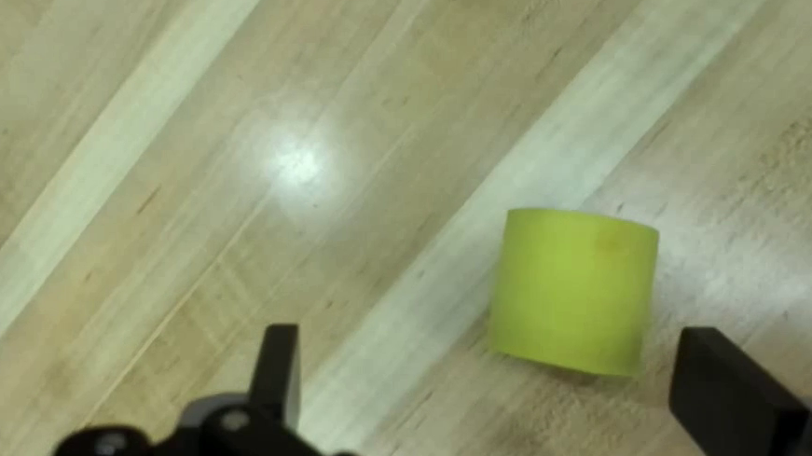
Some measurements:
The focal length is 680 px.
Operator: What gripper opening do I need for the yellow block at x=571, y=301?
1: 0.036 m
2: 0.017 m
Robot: 1
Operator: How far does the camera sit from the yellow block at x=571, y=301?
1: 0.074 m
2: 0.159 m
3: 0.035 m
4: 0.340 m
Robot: 2
